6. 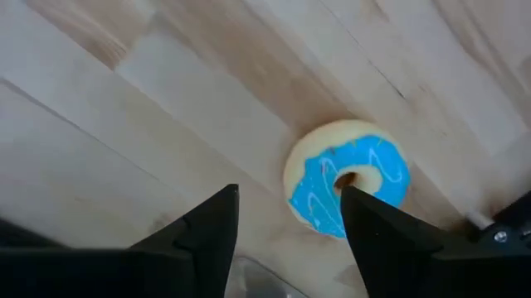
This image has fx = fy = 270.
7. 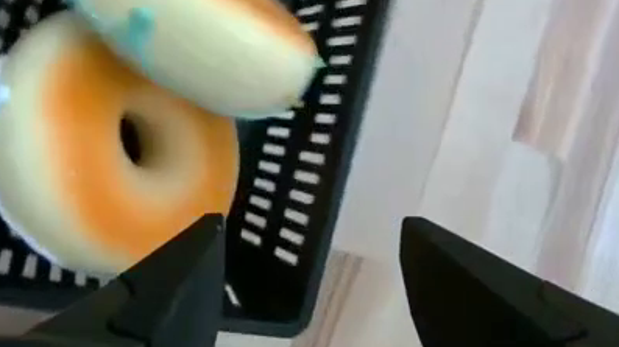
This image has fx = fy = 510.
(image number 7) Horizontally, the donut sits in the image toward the left.
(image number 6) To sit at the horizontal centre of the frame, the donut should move left.
